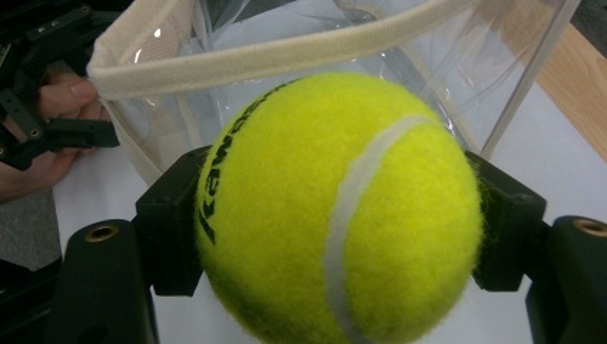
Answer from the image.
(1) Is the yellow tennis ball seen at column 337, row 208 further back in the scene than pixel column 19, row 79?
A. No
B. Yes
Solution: A
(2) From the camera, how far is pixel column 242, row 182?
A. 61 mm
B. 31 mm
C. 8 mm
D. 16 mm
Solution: A
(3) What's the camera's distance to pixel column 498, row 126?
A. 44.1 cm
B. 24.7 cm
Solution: B
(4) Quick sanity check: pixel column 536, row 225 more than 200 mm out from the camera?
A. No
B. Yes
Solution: A
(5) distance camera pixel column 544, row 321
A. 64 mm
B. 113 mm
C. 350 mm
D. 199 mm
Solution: A
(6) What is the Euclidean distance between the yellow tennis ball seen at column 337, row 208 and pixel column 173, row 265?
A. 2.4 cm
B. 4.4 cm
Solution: B
